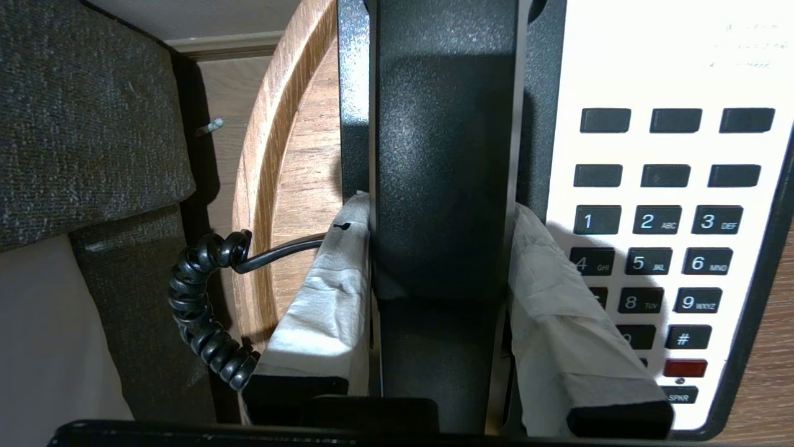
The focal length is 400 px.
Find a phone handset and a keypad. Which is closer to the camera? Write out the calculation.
Phone handset: pixel (446, 187), depth ≈ 11.5 cm
Keypad: pixel (669, 229), depth ≈ 14.1 cm
Depths: 11.5 < 14.1
Closer: phone handset
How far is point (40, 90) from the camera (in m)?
0.372
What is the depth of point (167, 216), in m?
0.653
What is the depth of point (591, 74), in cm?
13.2
